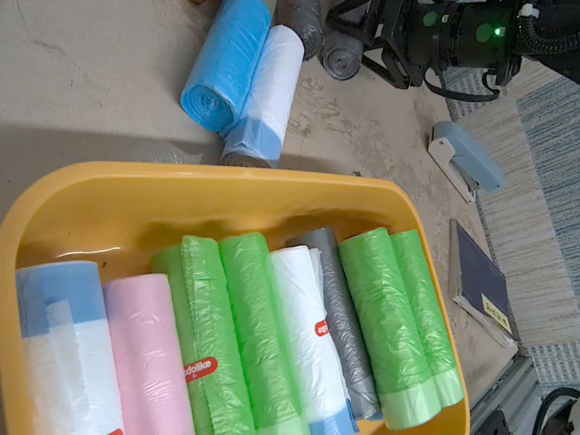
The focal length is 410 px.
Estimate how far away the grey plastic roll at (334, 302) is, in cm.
31.5
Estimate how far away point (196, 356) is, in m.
0.245
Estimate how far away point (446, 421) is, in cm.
38.1
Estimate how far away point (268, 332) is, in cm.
27.8
